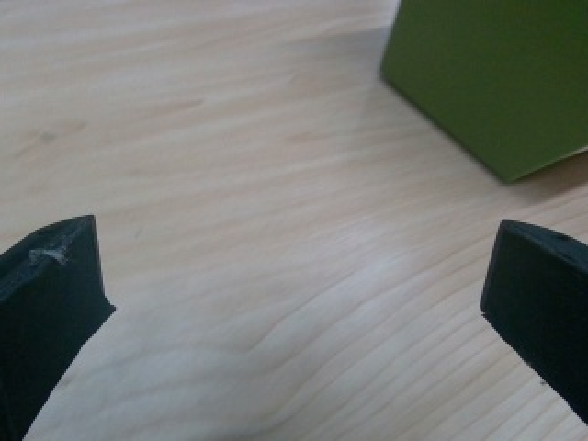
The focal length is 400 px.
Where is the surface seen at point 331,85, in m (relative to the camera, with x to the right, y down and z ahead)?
(0.025, -0.093, 0.279)

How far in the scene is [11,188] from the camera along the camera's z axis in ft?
0.613

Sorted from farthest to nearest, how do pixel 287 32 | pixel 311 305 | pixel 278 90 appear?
pixel 287 32 → pixel 278 90 → pixel 311 305

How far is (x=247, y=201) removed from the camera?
0.661 feet

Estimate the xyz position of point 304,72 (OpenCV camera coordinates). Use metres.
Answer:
(0.007, -0.105, 0.285)

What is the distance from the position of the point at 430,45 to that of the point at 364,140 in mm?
68

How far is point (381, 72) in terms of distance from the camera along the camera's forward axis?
0.295 metres

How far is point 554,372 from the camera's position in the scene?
0.070 metres

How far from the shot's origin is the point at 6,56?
0.259 meters

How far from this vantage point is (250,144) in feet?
0.751

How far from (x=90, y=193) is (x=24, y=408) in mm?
149

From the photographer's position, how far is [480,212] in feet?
0.709

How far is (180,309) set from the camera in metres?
0.159

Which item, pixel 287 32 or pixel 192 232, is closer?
pixel 192 232

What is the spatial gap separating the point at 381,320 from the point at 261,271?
0.054 meters

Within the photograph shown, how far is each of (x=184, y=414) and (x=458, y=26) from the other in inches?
9.13

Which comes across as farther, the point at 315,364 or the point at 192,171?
the point at 192,171
